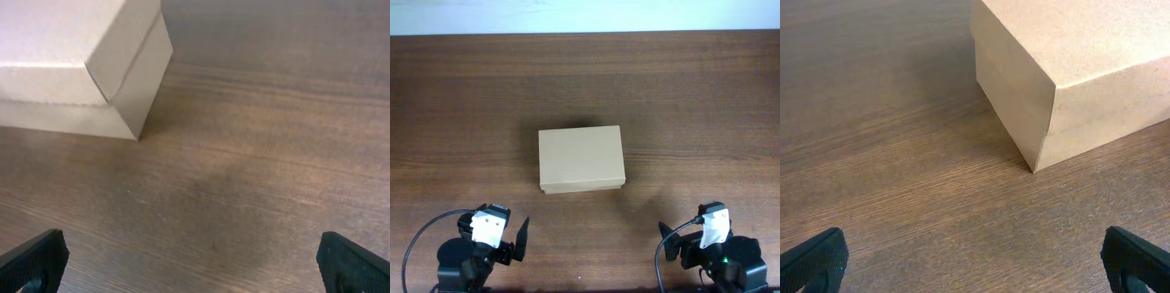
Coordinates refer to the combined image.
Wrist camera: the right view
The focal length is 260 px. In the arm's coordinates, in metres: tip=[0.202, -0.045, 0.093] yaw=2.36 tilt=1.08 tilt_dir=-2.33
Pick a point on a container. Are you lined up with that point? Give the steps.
Container: at (1099, 73)
Going straight down, the gripper lands at: (983, 285)
Offset right in the image ≈ 0.070 m
Offset up in the image ≈ 0.095 m
Image right, in the arm's axes = (cos(yaw), sin(yaw)) = (cos(2.36), sin(2.36)) = (-0.710, 0.704)
Image up, in the arm's axes = (-sin(yaw), cos(yaw)) = (-0.704, -0.710)
Move = offset right × image right + offset up × image up = 0.070 × (-0.710, 0.704) + 0.095 × (-0.704, -0.710) = (-0.117, -0.018) m
Target = tip + move = (0.202, -0.045) + (-0.117, -0.018) = (0.085, -0.063) m
Distance to move = √((-0.117)² + (-0.018)²) = 0.118 m
Lined up (within 0.02 m)? 0.118 ≥ 0.02, so no
